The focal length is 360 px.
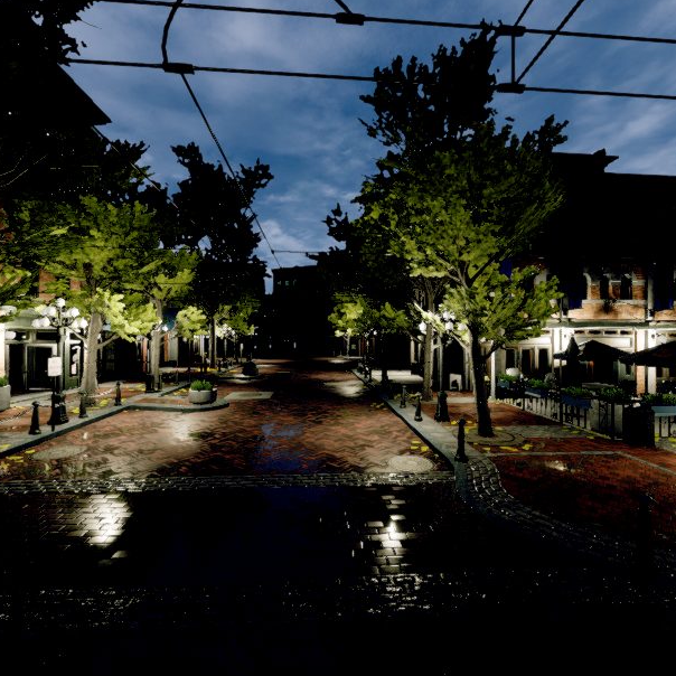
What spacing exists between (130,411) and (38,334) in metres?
8.91

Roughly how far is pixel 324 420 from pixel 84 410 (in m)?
7.63

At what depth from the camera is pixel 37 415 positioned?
9578mm

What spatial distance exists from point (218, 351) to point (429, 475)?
188 ft

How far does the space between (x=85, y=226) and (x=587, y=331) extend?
2041 cm

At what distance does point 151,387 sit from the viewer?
54.1 feet

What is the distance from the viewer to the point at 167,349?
3133 cm

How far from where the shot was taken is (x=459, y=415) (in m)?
12.1

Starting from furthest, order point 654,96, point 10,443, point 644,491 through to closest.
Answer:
point 10,443, point 644,491, point 654,96

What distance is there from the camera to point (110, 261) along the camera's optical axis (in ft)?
43.0

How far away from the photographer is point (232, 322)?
1516 inches

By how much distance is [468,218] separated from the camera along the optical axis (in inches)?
311

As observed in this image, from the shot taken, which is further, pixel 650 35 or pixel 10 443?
pixel 650 35

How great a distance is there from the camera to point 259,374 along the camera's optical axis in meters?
26.7

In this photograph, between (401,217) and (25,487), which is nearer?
(25,487)

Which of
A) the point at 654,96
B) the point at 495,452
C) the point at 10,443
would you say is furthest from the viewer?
the point at 10,443

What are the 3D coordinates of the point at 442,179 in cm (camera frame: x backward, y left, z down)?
(-806, -239, -360)

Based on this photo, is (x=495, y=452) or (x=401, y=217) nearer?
(x=495, y=452)

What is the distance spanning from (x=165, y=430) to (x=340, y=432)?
16.9ft

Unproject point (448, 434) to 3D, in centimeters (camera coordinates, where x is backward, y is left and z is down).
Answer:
(-962, -298, 260)

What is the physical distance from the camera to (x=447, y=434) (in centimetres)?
962

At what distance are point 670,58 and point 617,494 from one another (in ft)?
389

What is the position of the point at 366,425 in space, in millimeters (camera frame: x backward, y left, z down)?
(-11170, -904, 2729)
